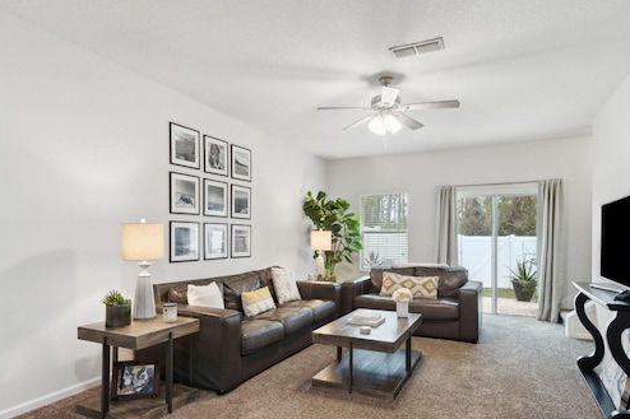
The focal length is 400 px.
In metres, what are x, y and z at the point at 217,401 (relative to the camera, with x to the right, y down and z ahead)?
(-0.73, 1.44, 2.88)

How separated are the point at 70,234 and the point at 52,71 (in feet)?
4.00

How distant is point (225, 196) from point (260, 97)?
1236mm

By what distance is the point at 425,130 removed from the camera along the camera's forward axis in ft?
18.3

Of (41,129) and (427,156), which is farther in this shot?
(427,156)

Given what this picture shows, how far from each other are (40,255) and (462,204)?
19.4 feet

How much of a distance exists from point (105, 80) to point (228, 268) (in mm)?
2387

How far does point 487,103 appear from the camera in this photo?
4478 mm

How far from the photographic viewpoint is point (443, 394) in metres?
3.04

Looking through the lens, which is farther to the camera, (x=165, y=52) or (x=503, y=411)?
(x=165, y=52)

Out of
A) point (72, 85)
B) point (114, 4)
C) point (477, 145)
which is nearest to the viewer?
point (114, 4)

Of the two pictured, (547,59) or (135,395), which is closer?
(135,395)

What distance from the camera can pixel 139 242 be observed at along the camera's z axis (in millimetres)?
2877

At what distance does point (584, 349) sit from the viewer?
14.2 feet

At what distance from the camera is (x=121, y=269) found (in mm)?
3435

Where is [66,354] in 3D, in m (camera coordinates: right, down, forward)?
(-1.90, 1.12, 2.96)

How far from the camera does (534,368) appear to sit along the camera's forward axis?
3.68 metres

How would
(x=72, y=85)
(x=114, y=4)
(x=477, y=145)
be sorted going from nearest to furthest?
1. (x=114, y=4)
2. (x=72, y=85)
3. (x=477, y=145)

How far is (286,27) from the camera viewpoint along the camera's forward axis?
9.50ft

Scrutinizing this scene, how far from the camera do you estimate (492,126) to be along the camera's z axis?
538cm

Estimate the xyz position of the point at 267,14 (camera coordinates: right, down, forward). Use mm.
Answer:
(-320, -1296, 2736)

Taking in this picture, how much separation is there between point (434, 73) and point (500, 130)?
243cm

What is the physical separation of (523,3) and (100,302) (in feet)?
12.4
